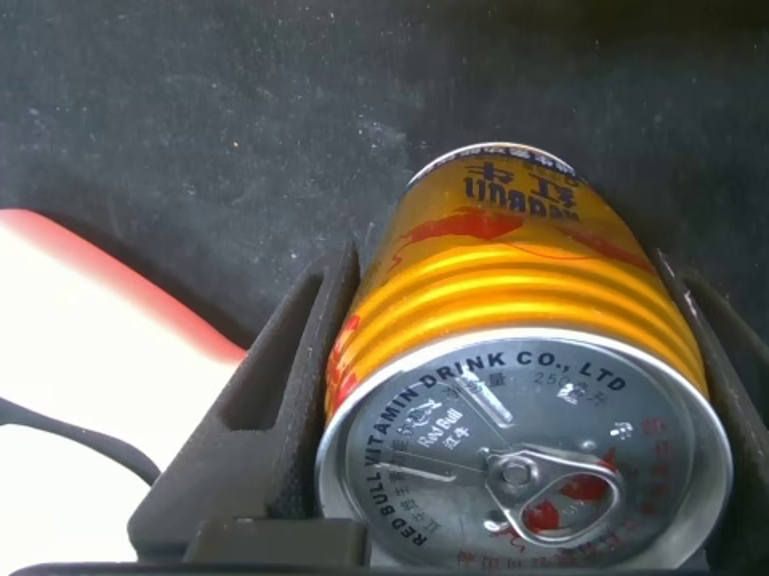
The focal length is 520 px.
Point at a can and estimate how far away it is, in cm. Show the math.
Position in the image: (524, 450)
Endpoints: (330, 356), (699, 356)
Span in pixels = 699 − 330 = 369 px
Physical span ≈ 6.4 cm
Distance = focal length × physical span ÷ span in pixels = 520 × 6.4 ÷ 369 = 9.0 cm
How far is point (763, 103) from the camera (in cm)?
12.3
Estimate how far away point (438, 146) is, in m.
0.131
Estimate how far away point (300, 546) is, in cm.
6.4
